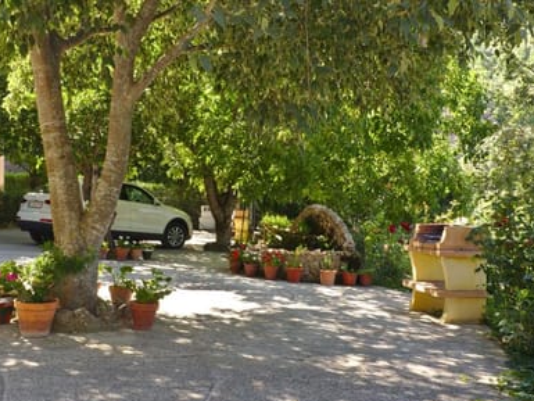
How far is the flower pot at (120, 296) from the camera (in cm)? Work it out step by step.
Opposite edges: (109, 292), (132, 292)
True size ≈ 25.8 cm
Size in pixels = 132 − 109 = 23 px
Focal length ≈ 700 px
Distance from the camera = focal length × true size / size in pixels = 700 × 25.8 / 23 = 785.2 cm
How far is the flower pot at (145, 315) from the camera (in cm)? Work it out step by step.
Opposite edges: (128, 306), (158, 306)
True size ≈ 30.6 cm
Size in pixels = 158 − 128 = 30 px
Distance from the camera = focal length × true size / size in pixels = 700 × 30.6 / 30 = 714.0 cm
